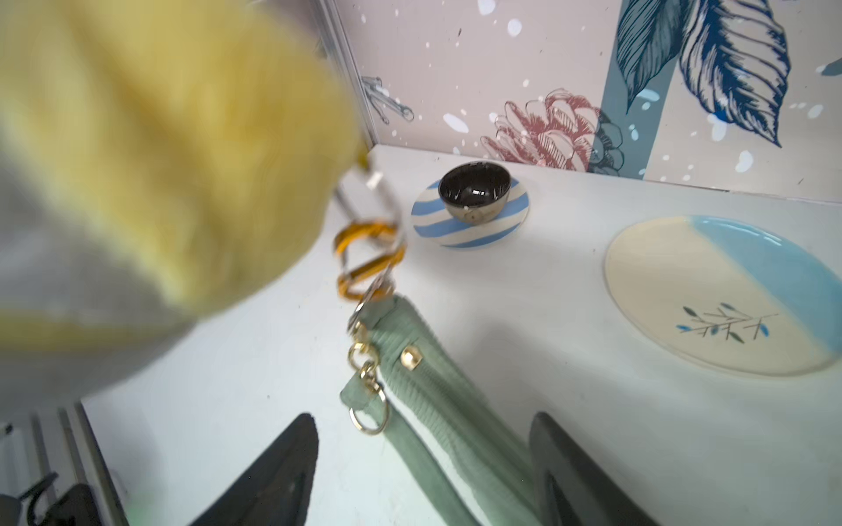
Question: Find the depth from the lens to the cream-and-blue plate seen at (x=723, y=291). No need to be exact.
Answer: 326 mm.

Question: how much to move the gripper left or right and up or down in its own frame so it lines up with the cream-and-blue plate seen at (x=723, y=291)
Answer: Right: 331 mm, then down: 87 mm.

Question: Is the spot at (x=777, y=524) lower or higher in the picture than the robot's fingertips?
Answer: Lower.

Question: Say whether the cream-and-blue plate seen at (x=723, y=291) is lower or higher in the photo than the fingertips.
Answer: Higher.

